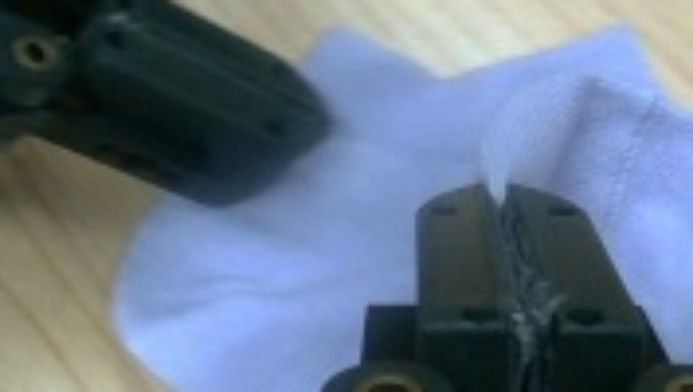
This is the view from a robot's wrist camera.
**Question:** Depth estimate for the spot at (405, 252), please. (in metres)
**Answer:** I'd say 0.136 metres.

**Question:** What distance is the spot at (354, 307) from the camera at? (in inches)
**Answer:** It's 5.1 inches away.

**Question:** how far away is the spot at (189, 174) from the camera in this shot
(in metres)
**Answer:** Looks like 0.136 metres.

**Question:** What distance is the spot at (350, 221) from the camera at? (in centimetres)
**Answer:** Depth: 14.1 centimetres.

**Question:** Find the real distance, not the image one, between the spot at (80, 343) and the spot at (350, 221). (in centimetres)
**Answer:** That's roughly 5.0 centimetres.

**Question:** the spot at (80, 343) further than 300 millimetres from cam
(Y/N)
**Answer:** N

